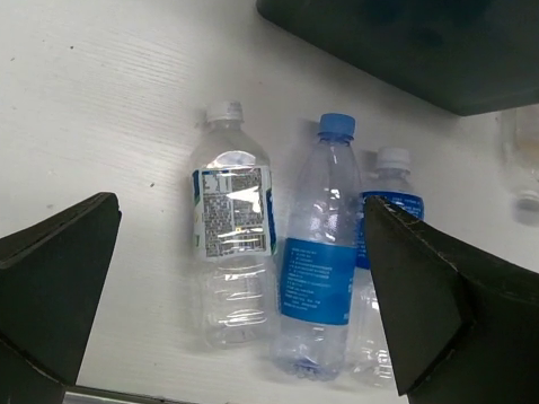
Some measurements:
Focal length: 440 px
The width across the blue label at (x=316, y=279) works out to 0.059 metres.
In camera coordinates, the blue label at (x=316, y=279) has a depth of 0.358 metres.
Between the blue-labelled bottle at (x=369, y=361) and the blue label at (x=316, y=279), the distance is 0.100 metres.
